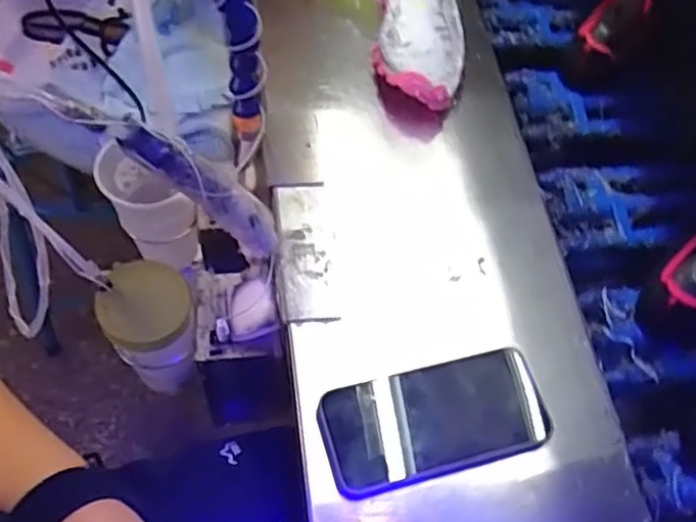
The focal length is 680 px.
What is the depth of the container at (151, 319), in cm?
60.0
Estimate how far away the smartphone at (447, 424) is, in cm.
49.4
